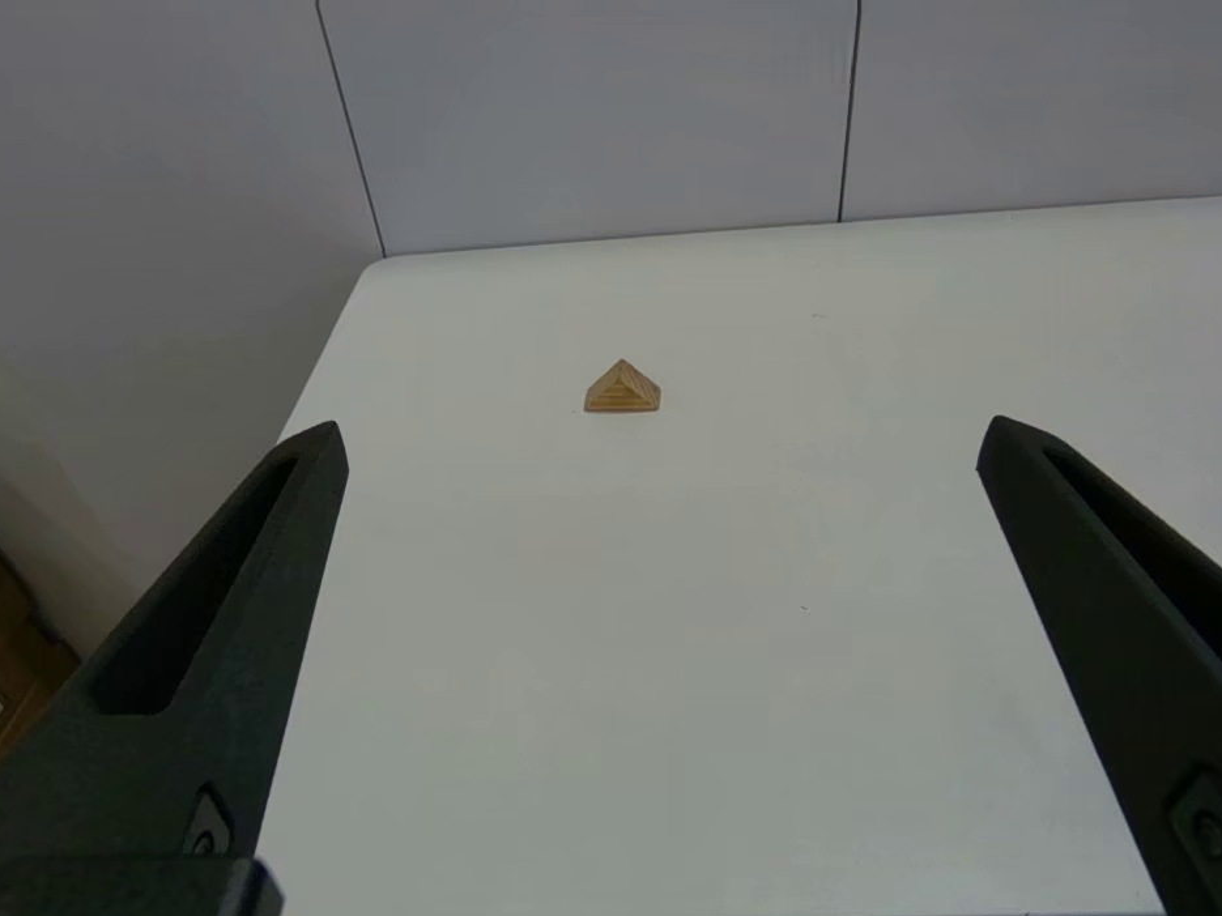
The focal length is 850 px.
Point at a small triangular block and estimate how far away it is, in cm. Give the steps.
Pixel: (624, 387)
Edges: (589, 387), (657, 385)
Apparent size = sqrt((657 - 589)**2 + (387 - 385)**2) = 68 px
Actual size ~ 4.4 cm
Depth = focal length * actual size / apparent size = 850 * 4.4 / 68 = 55.0 cm
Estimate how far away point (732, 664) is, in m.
0.387
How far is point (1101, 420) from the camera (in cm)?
50.1
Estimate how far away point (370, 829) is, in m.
0.337
